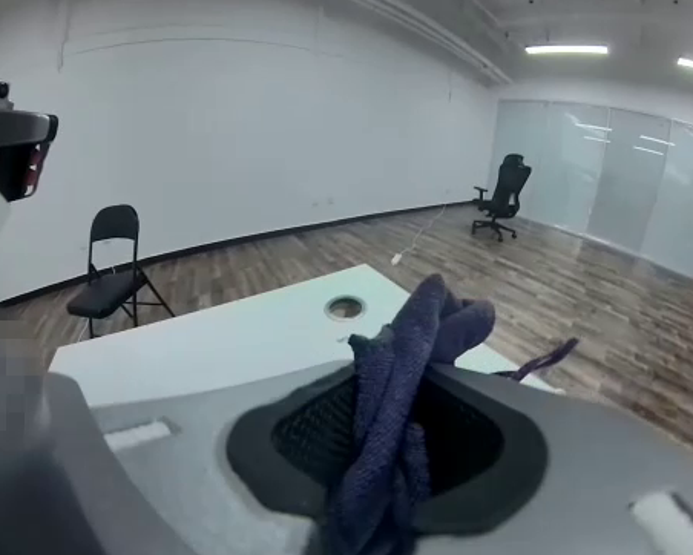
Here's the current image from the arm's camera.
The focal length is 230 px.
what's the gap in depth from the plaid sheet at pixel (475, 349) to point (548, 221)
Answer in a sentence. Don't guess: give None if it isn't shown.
None
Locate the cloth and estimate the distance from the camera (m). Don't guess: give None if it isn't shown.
(397, 399), 0.09 meters
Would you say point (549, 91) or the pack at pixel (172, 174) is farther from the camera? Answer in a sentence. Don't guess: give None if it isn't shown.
None
